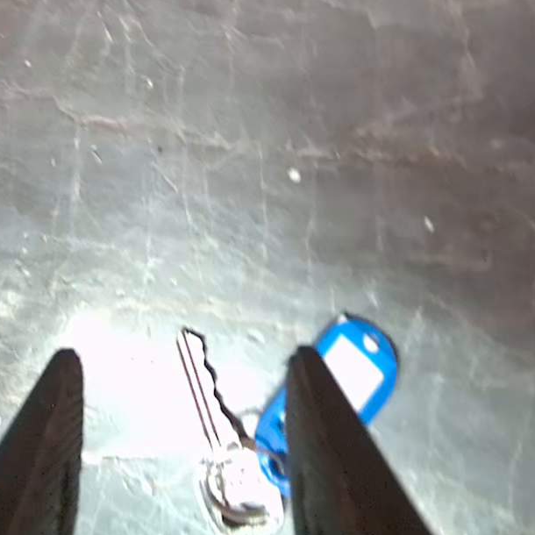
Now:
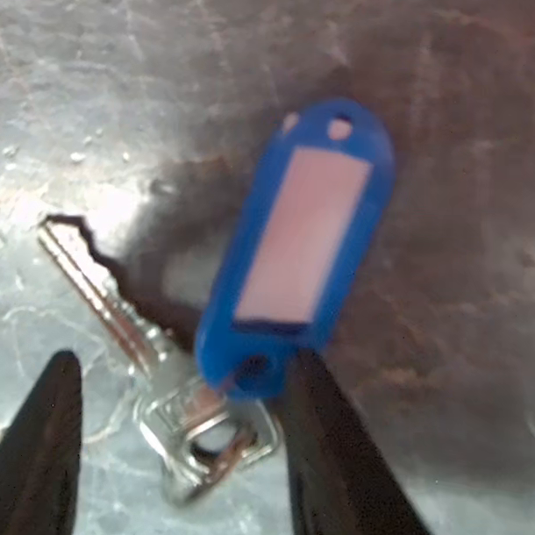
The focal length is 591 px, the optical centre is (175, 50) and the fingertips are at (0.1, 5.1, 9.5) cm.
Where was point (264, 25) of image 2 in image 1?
[337, 267]
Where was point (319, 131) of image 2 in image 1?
[356, 336]
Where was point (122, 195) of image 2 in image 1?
[231, 331]
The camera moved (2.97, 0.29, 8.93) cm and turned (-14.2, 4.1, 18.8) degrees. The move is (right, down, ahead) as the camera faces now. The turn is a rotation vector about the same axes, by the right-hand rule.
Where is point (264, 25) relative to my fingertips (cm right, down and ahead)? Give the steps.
Same point in image 1: (337, 267)
Lens distortion: small, but non-square pixels can throw off triangulation
Depth by eye ≈ 9.1 cm
Right of the camera = (x − centre x) × depth / focal length = (264 − 175) × 9.1 / 591 = 1.4 cm
Down from the camera = (y − centre y) × depth / focal length = (25 − 50) × 9.1 / 591 = -0.4 cm
From the fingertips = (right, down, depth) − fingertips = (1.4, -0.4, 9.1) − (0.1, 5.1, 9.5) = (1.3, -5.5, -0.4) cm
If I closed now, would that point be between the fingertips? no
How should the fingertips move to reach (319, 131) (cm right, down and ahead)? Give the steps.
Same point in image 1: (356, 336)
Lens distortion: small, but non-square pixels can throw off triangulation
Depth by eye ≈ 8.9 cm
Right of the camera = (x − centre x) × depth / focal length = (319 − 175) × 8.9 / 591 = 2.2 cm
Down from the camera = (y − centre y) × depth / focal length = (131 − 50) × 8.9 / 591 = 1.2 cm
From the fingertips = (right, down, depth) − fingertips = (2.2, 1.2, 8.9) − (0.1, 5.1, 9.5) = (2.1, -3.9, -0.6) cm
If I closed now, would that point be between the fingertips? no
